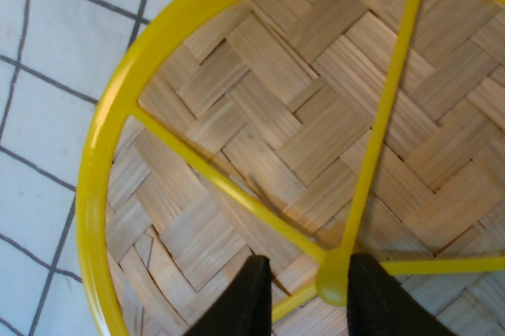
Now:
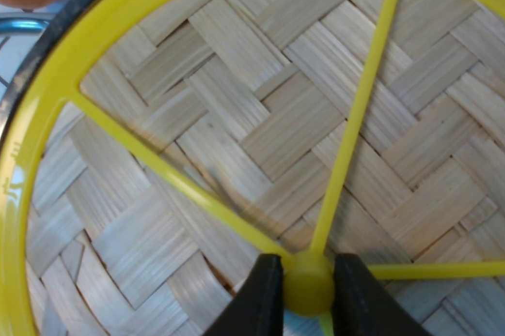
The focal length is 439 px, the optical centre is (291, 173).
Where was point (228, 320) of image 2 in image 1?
on the gripper
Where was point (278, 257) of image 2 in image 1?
on the gripper
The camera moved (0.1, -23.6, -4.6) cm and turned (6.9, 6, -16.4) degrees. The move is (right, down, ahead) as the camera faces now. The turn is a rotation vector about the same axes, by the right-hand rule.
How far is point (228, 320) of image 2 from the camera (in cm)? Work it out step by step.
Match in image 1: it moves with the camera, so can't triangulate
Depth ≈ 8.3 cm
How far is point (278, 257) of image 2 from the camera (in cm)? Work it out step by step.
Match in image 1: it moves with the camera, so can't triangulate
Depth ≈ 11.3 cm
